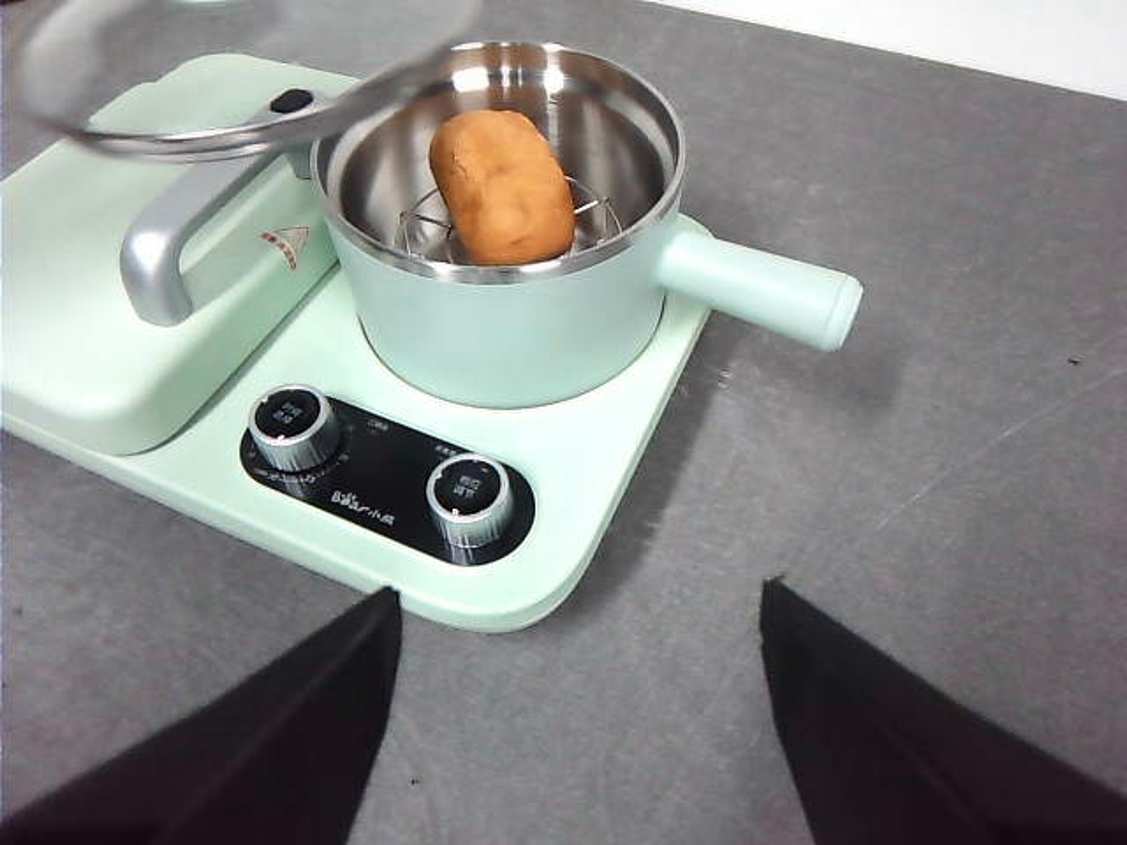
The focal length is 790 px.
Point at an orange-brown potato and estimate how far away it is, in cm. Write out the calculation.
Pixel: (500, 187)
Edge pixels: (447, 208), (559, 165)
Size in pixels = √((559 - 447)² + (208 - 165)²) = 120 px
Actual size ≈ 5.2 cm
Distance from the camera = focal length · actual size / size in pixels = 790 · 5.2 / 120 = 34.2 cm
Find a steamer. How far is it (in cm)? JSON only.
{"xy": [511, 337], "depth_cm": 32.0}
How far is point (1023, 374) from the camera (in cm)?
44.5
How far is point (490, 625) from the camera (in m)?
0.312
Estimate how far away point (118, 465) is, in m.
0.347
